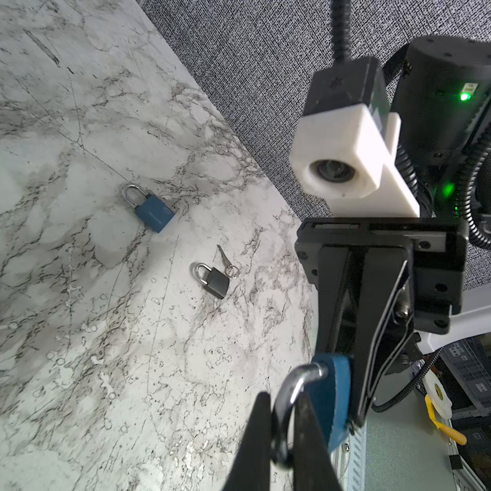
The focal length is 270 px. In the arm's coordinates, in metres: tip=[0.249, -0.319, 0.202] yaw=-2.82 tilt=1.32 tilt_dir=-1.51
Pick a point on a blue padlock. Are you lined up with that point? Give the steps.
Blue padlock: pixel (336, 395)
Going straight down, the gripper lands at: (77, 472)
Gap right in the picture ~ 0.034 m
Gap up in the picture ~ 0.011 m
Picture right, in the arm's axes = (cos(yaw), sin(yaw)) = (cos(-2.82), sin(-2.82)) = (-0.949, -0.316)
Picture up, in the arm's axes = (-sin(yaw), cos(yaw)) = (0.316, -0.949)
Move = gap right * picture right + gap up * picture up = 0.034 * (-0.949, -0.316) + 0.011 * (0.316, -0.949) = (-0.029, -0.021) m
Target = tip + move = (0.249, -0.319) + (-0.029, -0.021) = (0.220, -0.340) m
Distance to move = sqrt((-0.029)**2 + (-0.021)**2) = 0.036 m
Lined up (within 0.02 m)? 0.036 >= 0.02, so no
